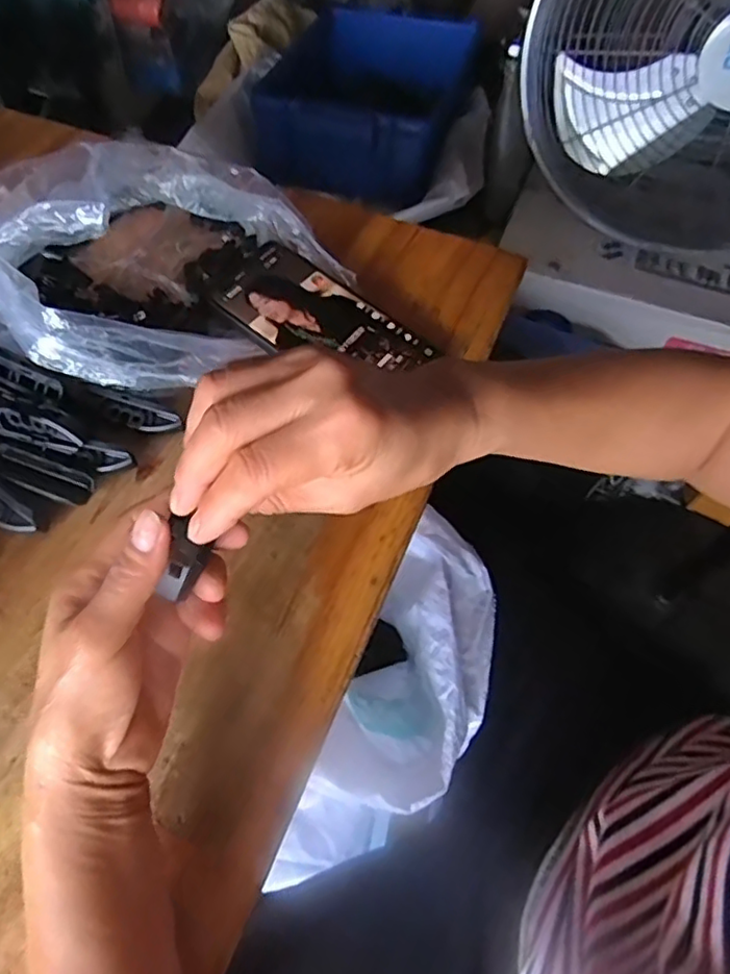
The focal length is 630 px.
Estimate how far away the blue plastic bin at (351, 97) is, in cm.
97.4
